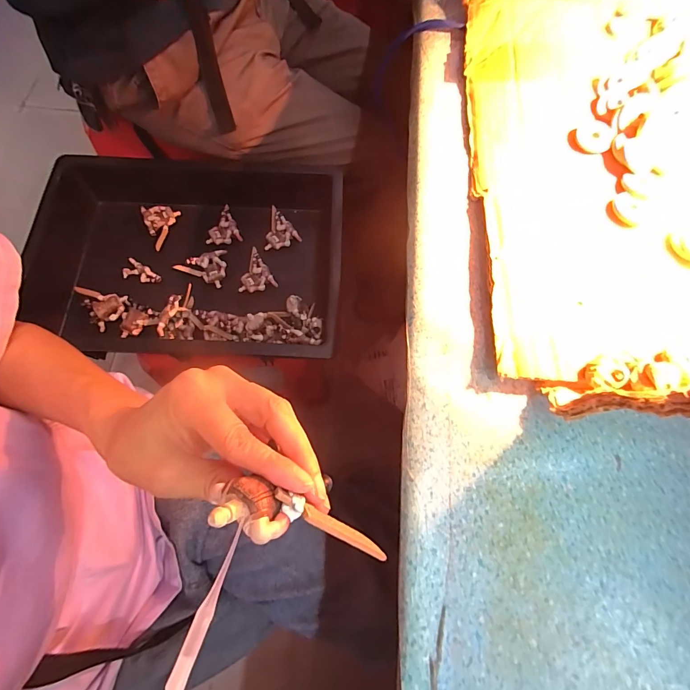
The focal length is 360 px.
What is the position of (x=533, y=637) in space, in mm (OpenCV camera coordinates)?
(100, 155, 207)

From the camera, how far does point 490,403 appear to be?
0.779 ft

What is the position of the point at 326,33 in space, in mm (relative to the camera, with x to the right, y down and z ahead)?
(-32, -530, 570)

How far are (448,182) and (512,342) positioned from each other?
138 mm

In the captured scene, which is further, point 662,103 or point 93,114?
point 93,114

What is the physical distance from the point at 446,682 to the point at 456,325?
0.195 m

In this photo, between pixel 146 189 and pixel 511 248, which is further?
pixel 146 189

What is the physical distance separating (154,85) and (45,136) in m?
1.384

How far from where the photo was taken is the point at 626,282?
0.835 feet

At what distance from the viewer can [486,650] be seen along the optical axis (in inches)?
8.06

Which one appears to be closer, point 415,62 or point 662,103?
point 662,103

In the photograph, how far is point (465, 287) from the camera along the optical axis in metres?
0.259

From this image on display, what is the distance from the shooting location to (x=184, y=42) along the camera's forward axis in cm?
42.2

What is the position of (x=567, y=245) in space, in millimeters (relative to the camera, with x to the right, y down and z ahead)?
(160, -73, 262)

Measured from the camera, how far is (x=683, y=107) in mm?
279

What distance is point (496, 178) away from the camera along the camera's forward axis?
0.276 meters

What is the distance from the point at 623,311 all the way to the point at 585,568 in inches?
6.31

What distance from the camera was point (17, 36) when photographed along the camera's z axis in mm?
1211

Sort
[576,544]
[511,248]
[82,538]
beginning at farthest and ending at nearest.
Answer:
[82,538] > [511,248] > [576,544]

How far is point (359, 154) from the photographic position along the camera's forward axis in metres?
0.560

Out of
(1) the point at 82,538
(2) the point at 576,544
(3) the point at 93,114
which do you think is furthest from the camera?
(3) the point at 93,114

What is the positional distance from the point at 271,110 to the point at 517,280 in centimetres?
44.4

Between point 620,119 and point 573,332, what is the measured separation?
0.176m
